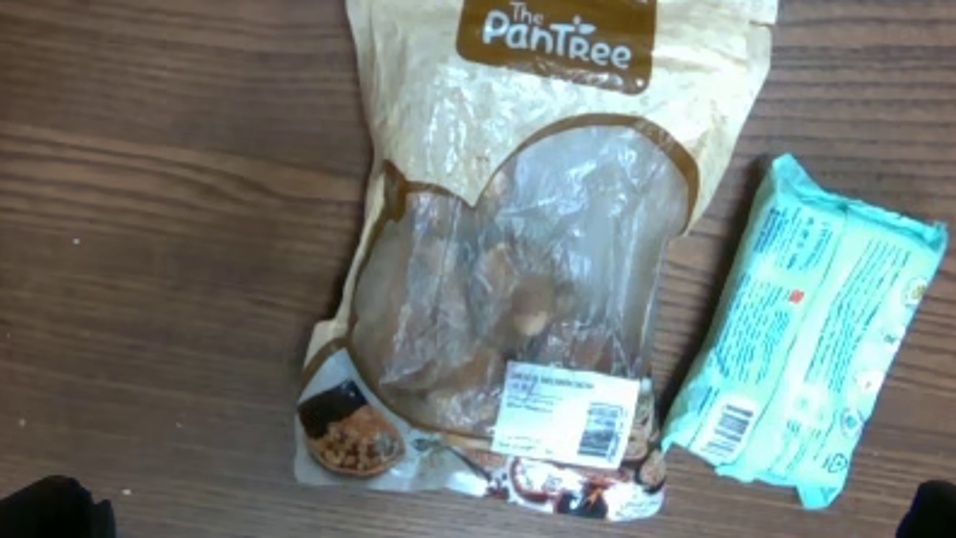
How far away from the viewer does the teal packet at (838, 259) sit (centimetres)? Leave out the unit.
29.2
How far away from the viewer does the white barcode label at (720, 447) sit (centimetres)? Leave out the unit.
30.6
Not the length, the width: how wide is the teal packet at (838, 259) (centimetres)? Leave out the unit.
7.1
